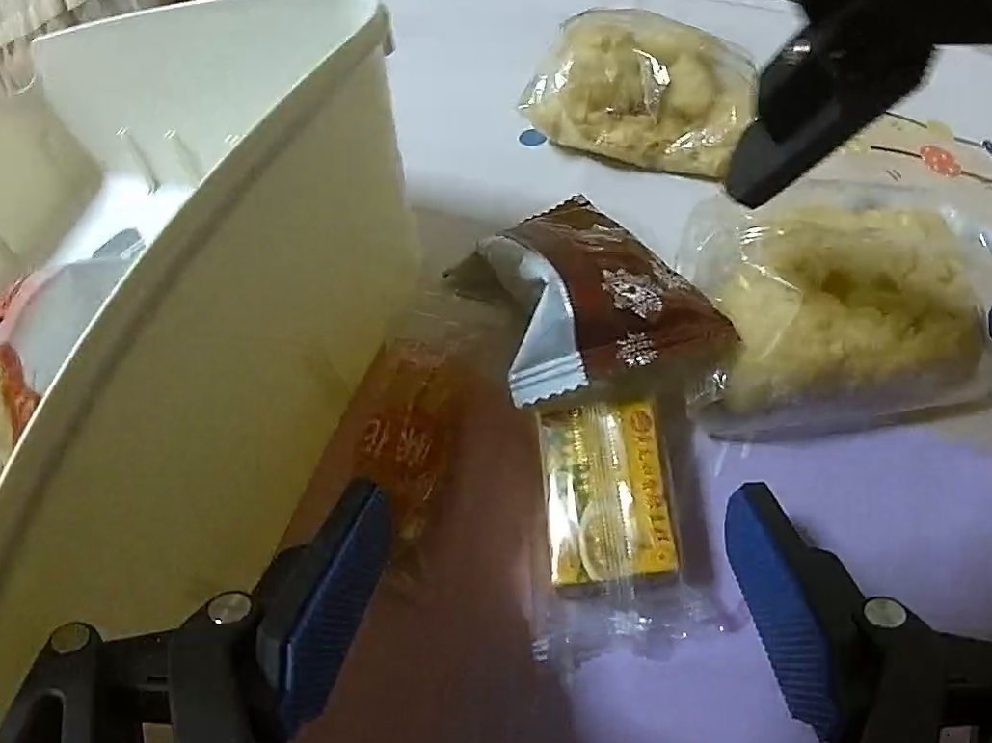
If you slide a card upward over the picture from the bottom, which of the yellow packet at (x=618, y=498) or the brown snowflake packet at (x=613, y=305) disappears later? the brown snowflake packet
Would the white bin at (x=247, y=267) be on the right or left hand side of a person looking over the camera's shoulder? left
